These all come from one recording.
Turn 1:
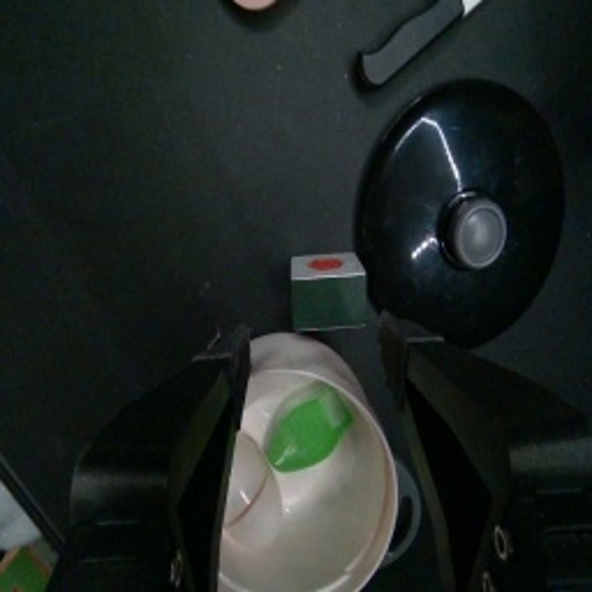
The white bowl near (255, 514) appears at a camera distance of 21.7 cm.
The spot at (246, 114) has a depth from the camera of 19.3 cm.
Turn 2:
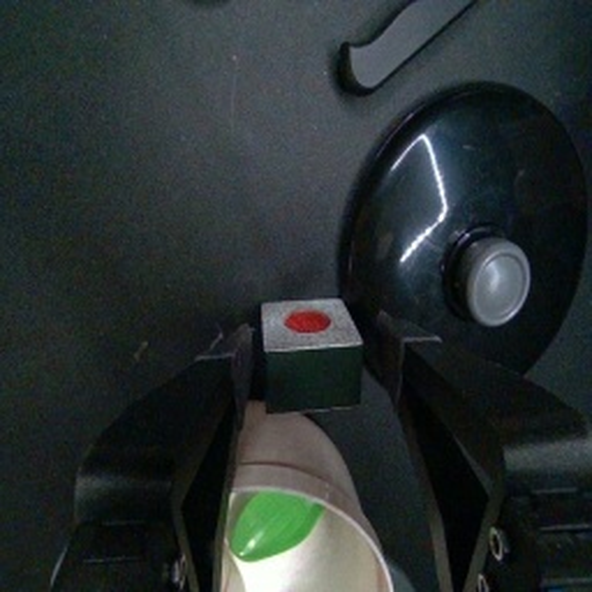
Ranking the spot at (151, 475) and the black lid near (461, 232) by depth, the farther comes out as the black lid near (461, 232).
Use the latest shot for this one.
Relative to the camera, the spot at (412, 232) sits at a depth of 15.1 cm.
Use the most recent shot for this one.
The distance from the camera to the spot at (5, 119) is 13.3 cm.
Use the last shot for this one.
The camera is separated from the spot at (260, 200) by 15.0 cm.
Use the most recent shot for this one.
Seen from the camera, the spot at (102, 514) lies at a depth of 7.0 cm.
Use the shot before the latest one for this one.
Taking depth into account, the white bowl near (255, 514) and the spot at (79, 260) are 15.1 cm apart.
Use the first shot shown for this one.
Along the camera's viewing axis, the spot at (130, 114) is 19.1 cm out.
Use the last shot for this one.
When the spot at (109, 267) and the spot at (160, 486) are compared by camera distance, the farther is the spot at (109, 267).
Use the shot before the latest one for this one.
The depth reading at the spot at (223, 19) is 18.4 cm.
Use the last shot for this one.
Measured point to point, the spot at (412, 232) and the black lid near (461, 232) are 2.1 cm apart.
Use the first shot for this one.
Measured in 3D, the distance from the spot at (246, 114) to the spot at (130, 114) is 6.1 cm.
